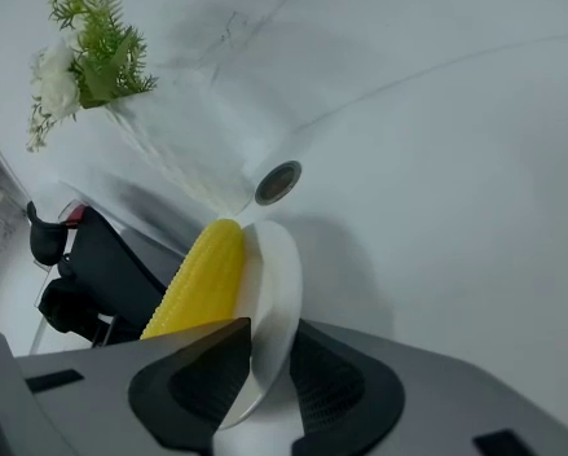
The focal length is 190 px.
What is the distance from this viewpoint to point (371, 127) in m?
0.182

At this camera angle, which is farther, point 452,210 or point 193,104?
point 193,104

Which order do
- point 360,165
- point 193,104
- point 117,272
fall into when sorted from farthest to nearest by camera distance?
point 117,272
point 193,104
point 360,165

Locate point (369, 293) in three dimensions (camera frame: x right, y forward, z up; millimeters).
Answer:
(49, 106, -38)

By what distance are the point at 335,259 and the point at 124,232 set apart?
1165mm

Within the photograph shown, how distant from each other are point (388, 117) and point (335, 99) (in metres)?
0.098

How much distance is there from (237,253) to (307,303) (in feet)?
0.198

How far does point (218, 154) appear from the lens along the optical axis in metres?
0.221

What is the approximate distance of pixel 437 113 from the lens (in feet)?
0.442

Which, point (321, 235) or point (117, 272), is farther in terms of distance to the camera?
point (117, 272)

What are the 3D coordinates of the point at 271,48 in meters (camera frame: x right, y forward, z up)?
(-0.013, 0.196, 0.229)

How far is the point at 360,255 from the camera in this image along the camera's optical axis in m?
0.122

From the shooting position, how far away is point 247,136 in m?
0.319

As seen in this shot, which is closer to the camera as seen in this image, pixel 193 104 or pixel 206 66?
pixel 206 66

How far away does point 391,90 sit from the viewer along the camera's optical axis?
0.641 ft

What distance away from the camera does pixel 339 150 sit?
0.641 ft

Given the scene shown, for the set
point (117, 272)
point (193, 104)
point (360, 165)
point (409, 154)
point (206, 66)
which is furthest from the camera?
point (117, 272)

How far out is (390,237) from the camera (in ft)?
0.378

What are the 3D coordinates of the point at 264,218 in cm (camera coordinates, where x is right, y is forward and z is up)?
(-2.1, 21.3, 1.1)

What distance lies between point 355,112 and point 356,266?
199 millimetres

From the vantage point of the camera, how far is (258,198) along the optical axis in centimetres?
24.4

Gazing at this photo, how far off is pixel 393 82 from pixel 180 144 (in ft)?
0.889

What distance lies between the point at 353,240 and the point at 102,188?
950 millimetres
